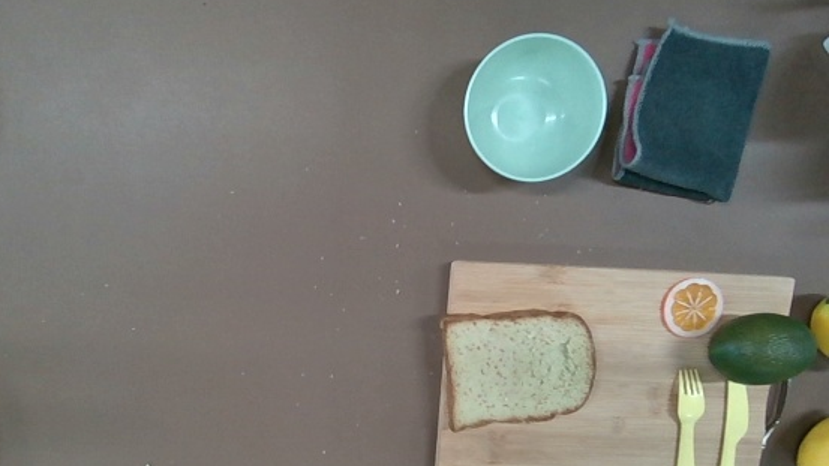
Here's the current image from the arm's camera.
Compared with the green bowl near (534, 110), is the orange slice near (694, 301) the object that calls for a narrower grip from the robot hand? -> Yes
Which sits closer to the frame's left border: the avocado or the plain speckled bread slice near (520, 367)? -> The plain speckled bread slice
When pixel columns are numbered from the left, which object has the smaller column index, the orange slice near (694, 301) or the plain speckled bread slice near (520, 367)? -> The plain speckled bread slice
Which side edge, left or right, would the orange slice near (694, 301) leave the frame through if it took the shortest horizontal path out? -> Right
